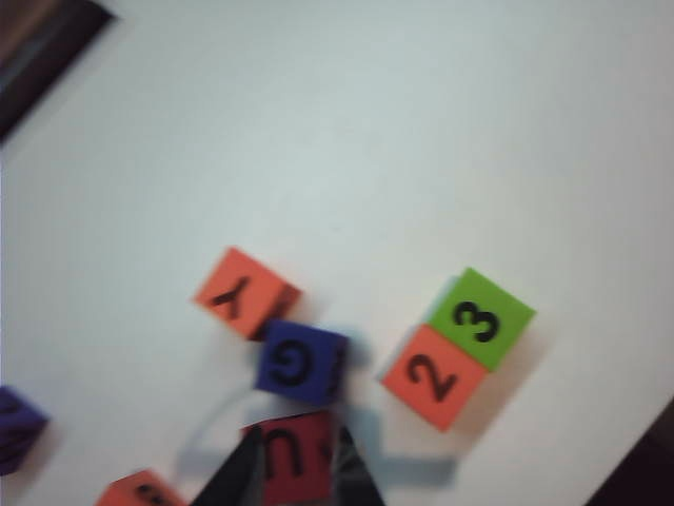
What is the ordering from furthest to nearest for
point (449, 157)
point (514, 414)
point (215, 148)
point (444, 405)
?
point (215, 148), point (449, 157), point (514, 414), point (444, 405)

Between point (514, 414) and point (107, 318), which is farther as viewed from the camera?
point (107, 318)

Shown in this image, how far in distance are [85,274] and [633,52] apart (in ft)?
1.587

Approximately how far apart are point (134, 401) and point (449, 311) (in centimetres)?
26.2

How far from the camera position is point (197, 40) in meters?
0.436

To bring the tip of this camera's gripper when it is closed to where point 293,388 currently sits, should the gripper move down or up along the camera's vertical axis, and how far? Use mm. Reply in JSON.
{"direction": "down", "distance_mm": 52}

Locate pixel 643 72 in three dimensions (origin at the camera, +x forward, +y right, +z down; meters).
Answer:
(0.372, 0.231, -0.141)

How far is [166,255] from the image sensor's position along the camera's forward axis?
406 millimetres

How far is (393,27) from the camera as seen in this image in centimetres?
41.0

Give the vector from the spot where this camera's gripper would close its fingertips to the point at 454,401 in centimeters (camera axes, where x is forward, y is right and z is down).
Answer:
(21.0, 7.8, 5.6)

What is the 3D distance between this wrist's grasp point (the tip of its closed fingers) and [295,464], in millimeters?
240

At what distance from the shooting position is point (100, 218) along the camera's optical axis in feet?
1.382

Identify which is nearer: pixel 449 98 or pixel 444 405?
pixel 444 405

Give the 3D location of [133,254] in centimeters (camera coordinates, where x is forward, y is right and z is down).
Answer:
(41.1, -18.2, 0.0)

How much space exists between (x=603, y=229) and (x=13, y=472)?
0.503 meters

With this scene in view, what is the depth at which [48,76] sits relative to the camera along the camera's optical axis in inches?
17.90

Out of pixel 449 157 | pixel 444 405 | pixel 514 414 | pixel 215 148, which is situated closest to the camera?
pixel 444 405

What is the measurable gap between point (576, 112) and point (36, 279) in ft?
1.548

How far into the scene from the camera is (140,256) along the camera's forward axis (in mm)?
409

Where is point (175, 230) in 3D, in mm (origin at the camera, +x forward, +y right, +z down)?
(409, -146, -20)

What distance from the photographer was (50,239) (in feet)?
1.395

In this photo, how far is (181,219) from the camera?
0.410 m

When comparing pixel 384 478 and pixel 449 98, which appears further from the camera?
pixel 449 98

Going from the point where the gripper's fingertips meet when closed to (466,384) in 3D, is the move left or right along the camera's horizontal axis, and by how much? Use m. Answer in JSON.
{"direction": "right", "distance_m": 0.086}

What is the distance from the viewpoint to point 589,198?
1.189 ft

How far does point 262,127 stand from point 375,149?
10.1 centimetres

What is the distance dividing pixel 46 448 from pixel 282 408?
0.201 metres
